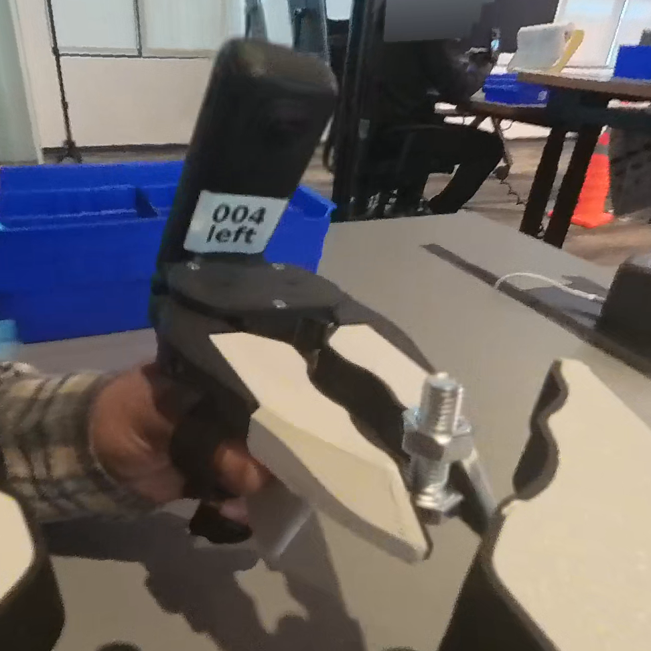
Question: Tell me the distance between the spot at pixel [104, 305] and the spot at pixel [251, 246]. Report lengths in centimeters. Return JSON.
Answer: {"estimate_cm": 25}

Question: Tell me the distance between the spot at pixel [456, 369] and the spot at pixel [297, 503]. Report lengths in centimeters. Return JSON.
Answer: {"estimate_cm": 33}

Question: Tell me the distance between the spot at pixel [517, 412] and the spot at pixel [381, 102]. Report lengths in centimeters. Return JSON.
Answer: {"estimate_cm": 228}

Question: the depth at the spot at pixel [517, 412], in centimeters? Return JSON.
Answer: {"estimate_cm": 41}

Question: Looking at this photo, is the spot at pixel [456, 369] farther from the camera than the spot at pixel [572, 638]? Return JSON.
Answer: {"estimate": true}

